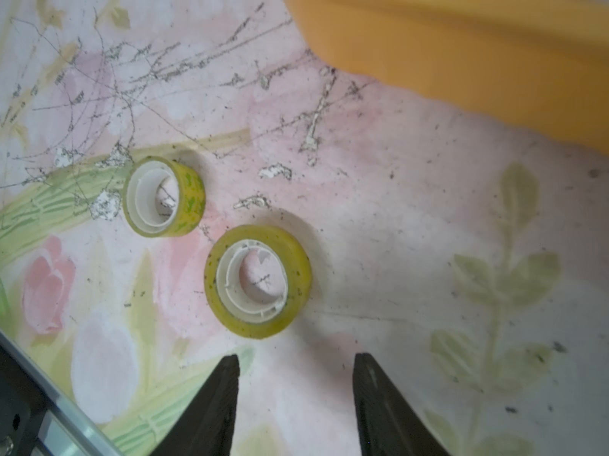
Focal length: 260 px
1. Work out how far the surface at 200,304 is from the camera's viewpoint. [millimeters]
142 millimeters.
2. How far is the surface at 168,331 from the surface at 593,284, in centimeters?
19.6 centimeters.
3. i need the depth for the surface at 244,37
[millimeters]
135 millimeters.
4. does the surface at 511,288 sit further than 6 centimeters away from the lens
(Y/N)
Y.
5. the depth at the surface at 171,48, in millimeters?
147 millimeters.
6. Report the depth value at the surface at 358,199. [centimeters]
12.0 centimeters.
